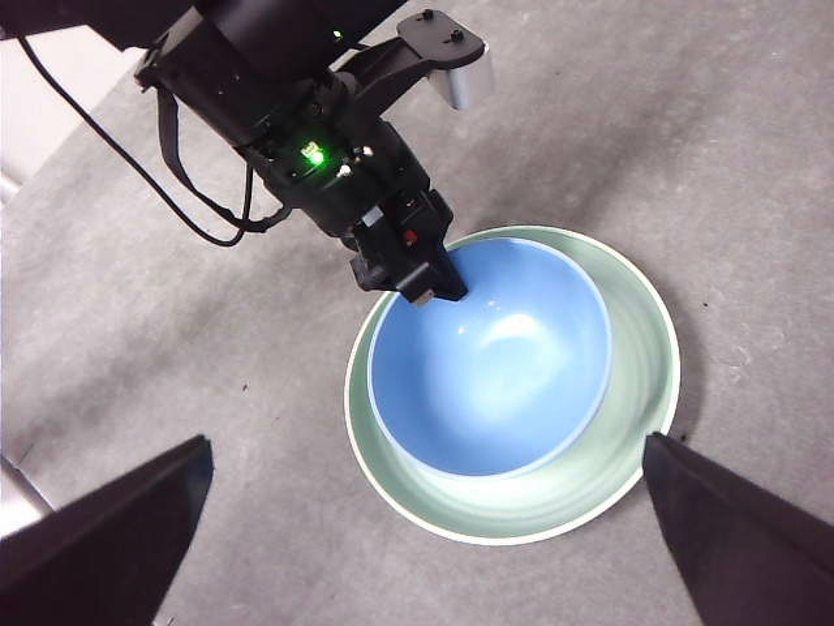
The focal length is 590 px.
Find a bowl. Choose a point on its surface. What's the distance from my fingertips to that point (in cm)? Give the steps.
Where the fingertips would meet: at (432, 452), depth ≈ 12.3 cm
Bowl: at (489, 359), depth ≈ 37.7 cm
Ahead = object depth − fingertip depth = 37.7 − 12.3 = 25.4 cm
Right of the fingertips ≈ 3.9 cm
Down from the fingertips ≈ 0.1 cm
Distance = √(ahead² + right² + down²) = √(25.4² + 3.9² + 0.1²) = 25.7 cm
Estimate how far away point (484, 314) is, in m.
0.38
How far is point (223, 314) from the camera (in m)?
0.49
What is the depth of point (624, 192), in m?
0.41
